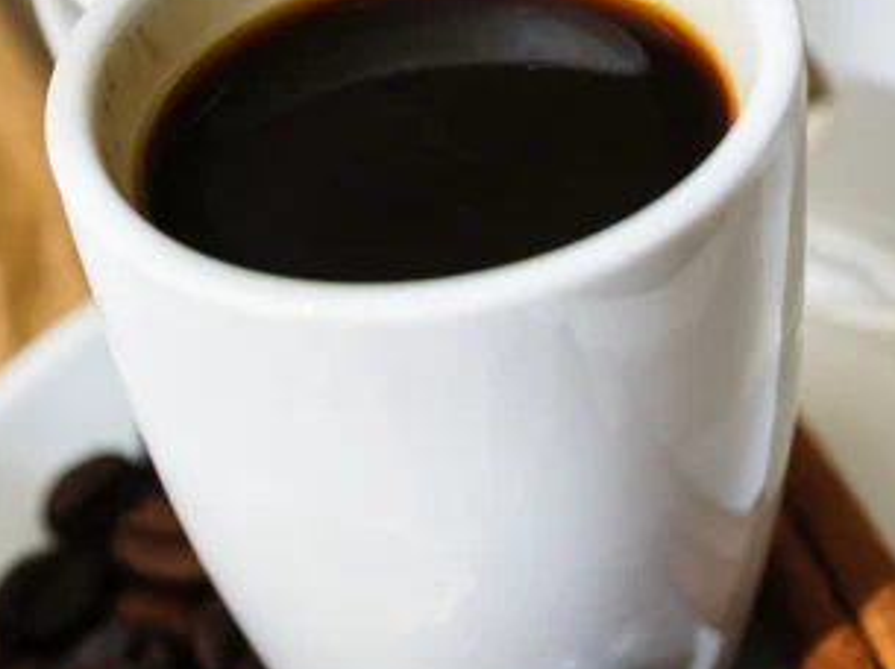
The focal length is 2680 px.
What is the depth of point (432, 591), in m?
0.218
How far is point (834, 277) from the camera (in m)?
0.274
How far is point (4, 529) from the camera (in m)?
0.277
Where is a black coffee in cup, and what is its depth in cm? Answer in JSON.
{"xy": [429, 127], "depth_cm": 21.6}
